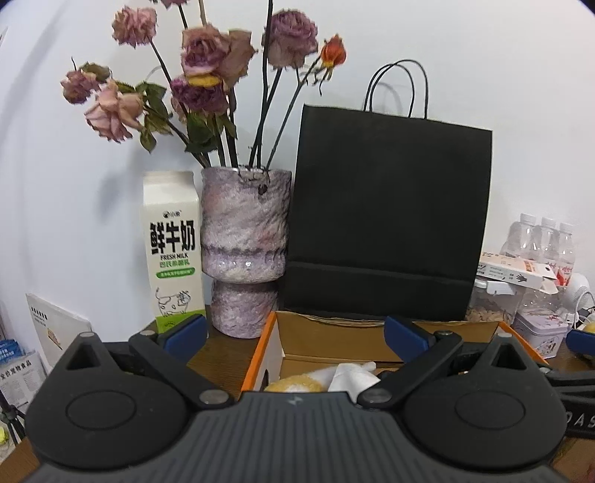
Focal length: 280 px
**Question:** Estimate depth: point (391,198). Report lengths in m. Tell me briefly.
**Answer:** About 0.320 m from the camera.

**Question:** What's the z-distance of point (495,293) from the camera, in m? Tell me briefly.
**Answer:** Maybe 0.314 m.

**Question:** Check which of point (180,134) and point (216,62) is farther from the camera. Tell me briefly.
**Answer:** Point (180,134), it's more distant.

**Question:** Estimate the camera's range to point (175,289). Report lengths in m. Tell me briefly.
**Answer:** Roughly 0.339 m.

**Question:** Find out if point (224,62) is farther than 0.3 m from the camera
Answer yes or no.
**Answer:** No.

**Question:** Report the point-to-point distance between point (330,177) and point (216,62). Report lengths in m. Tell me briefly.
**Answer:** Straight line: 0.188 m.

**Question:** Depth estimate for point (330,177), please. Report lengths in m. Tell me briefly.
**Answer:** I'd say 0.328 m.

**Question:** what is distance between point (495,293) and point (391,198)
Report lengths in m. Tell me briefly.
**Answer:** About 0.208 m apart.

